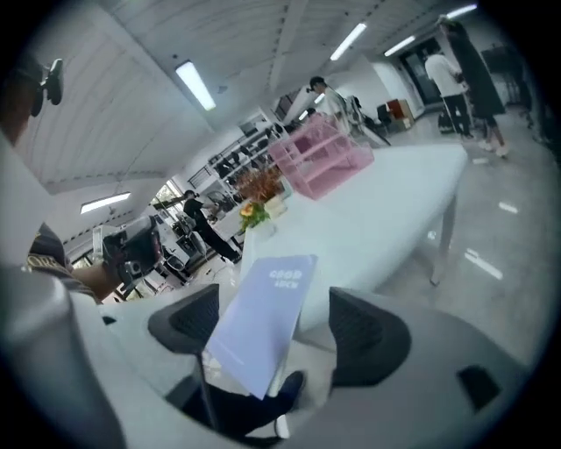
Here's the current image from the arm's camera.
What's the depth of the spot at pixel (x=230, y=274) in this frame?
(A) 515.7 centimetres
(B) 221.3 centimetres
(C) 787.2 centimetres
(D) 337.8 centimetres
B
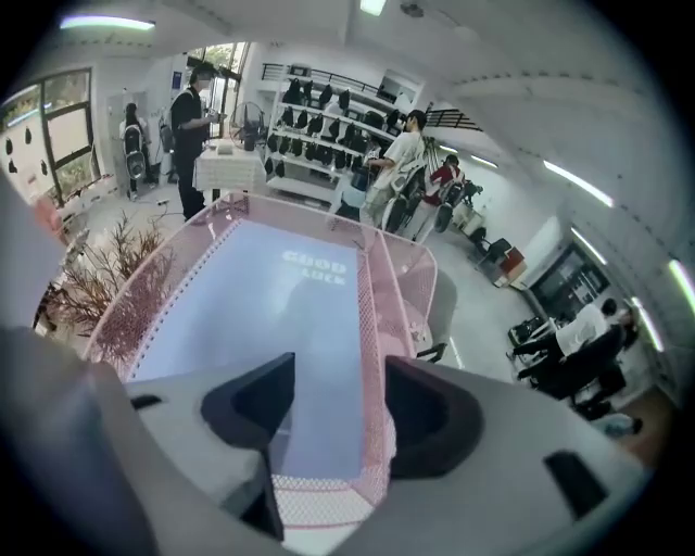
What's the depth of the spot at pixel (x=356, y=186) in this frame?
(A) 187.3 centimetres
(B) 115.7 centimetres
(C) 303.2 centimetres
A
